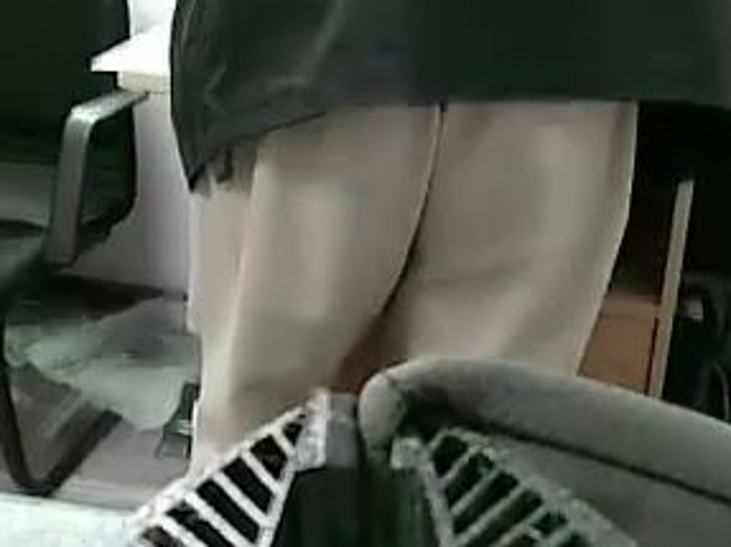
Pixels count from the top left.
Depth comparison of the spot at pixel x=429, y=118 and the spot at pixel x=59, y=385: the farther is the spot at pixel x=59, y=385.
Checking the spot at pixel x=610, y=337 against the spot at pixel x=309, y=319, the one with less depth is the spot at pixel x=309, y=319.
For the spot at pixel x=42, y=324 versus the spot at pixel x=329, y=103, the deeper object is the spot at pixel x=42, y=324.
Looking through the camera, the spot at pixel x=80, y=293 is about 214.8 centimeters away.
